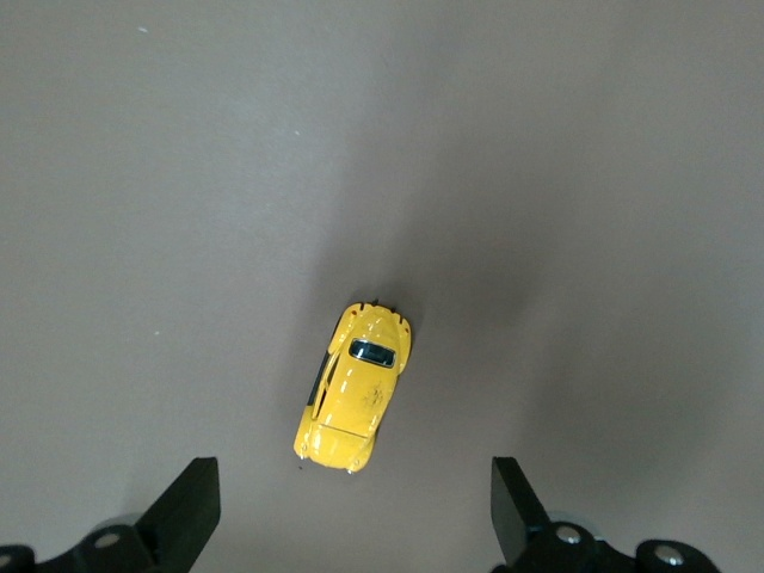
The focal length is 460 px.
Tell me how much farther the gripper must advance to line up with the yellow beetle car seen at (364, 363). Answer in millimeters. 91
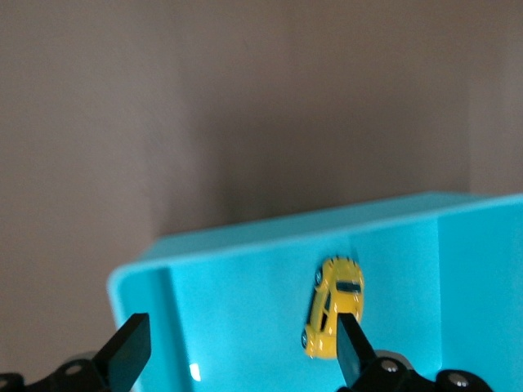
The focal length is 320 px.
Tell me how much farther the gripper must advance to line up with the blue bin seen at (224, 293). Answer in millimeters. 146
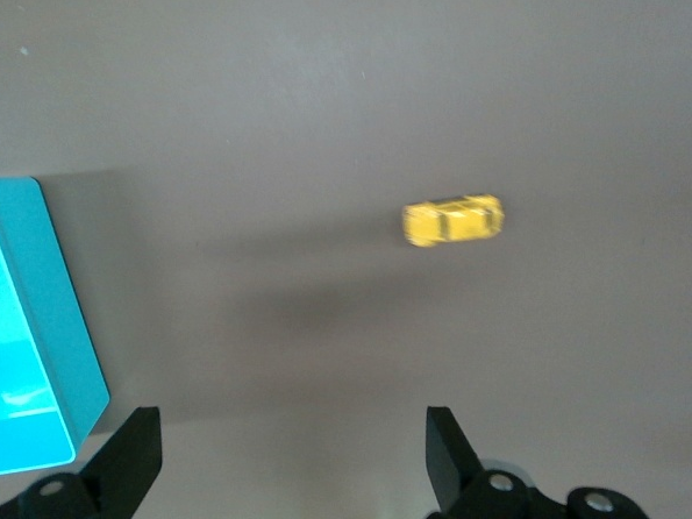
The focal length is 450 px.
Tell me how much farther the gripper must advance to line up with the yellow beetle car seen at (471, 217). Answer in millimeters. 320
